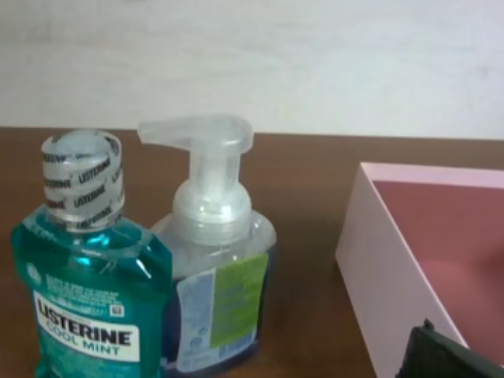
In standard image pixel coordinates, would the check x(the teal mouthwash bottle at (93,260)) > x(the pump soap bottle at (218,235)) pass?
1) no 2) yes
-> 1
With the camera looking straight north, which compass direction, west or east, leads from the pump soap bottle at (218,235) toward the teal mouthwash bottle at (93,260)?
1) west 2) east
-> 1
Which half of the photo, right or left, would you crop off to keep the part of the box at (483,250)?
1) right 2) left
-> 2
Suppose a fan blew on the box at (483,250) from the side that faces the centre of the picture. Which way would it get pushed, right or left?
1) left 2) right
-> 2
